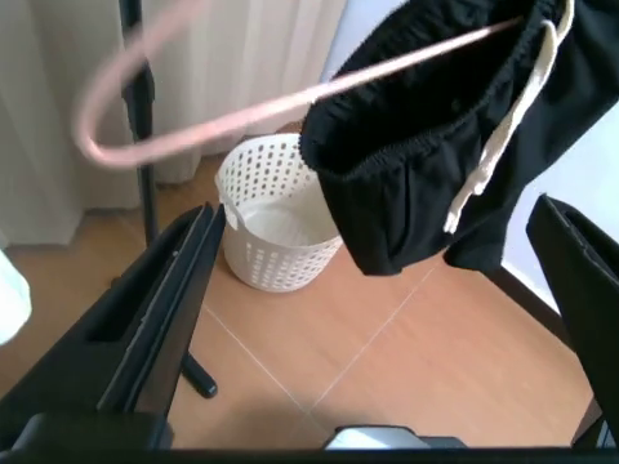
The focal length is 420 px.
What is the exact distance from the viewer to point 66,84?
91.2 cm

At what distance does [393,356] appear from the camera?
4.100ft

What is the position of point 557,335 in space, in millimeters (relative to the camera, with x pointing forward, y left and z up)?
(1385, -870, -364)

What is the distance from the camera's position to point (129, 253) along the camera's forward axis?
1.260 m

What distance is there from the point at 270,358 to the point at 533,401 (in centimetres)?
82.8

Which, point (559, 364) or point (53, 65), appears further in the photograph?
point (559, 364)

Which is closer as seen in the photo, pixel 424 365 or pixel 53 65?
pixel 53 65

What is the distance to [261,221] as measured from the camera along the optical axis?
139.8 centimetres

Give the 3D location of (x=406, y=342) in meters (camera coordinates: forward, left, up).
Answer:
(1.287, -0.308, -0.346)

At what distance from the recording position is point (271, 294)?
1.296 meters

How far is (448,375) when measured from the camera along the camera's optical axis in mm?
1245

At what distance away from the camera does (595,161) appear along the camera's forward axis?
42.06 inches

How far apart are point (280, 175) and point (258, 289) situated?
0.365 m

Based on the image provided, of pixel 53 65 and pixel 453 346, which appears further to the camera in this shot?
pixel 453 346

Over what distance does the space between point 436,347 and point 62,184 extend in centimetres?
114.5

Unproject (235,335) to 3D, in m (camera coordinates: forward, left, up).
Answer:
(1.198, 0.204, -0.293)

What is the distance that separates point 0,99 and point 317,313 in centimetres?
90.7

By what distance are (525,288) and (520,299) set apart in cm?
6.1

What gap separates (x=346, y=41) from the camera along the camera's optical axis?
1.323 metres

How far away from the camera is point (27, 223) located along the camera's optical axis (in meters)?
1.106

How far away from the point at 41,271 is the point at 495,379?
135.2 cm
